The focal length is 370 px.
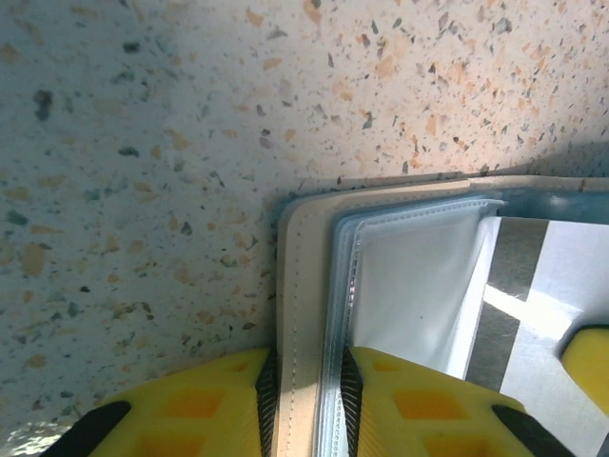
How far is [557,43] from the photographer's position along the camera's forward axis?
0.334 ft

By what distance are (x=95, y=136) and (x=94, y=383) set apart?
4.8 centimetres

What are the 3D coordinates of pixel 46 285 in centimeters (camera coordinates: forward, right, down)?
(6.2, -4.4, 1.0)

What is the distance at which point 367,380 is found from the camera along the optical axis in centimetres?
7.0

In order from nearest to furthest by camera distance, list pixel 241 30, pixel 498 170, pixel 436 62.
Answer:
1. pixel 241 30
2. pixel 436 62
3. pixel 498 170

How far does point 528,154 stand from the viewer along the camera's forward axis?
0.373ft

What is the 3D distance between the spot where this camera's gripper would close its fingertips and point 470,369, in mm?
60

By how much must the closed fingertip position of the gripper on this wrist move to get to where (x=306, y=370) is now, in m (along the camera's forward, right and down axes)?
(-0.002, -0.001, 0.001)

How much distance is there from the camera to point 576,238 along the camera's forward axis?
0.100 metres

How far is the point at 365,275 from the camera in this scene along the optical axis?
3.45 inches

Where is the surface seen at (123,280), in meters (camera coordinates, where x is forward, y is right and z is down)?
(0.068, -0.033, 0.010)

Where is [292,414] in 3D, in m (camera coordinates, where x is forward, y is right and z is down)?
(0.095, -0.003, 0.048)

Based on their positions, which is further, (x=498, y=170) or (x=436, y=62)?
(x=498, y=170)

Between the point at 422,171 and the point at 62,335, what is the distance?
86mm

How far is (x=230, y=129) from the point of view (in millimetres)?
67

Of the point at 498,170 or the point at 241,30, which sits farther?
the point at 498,170

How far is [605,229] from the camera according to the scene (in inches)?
3.89

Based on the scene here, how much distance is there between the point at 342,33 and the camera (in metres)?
0.071

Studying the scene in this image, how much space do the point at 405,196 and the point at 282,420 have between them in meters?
0.065

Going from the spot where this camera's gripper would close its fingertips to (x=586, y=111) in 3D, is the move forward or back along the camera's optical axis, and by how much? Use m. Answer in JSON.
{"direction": "forward", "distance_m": 0.028}

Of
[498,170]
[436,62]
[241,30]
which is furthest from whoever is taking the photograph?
[498,170]

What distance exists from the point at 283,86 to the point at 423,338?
79 millimetres

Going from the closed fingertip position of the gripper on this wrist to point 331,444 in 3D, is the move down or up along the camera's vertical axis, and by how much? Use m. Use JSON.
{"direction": "down", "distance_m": 0.026}

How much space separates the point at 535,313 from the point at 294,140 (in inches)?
3.54

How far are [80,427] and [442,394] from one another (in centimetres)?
5.9

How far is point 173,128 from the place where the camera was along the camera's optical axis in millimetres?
63
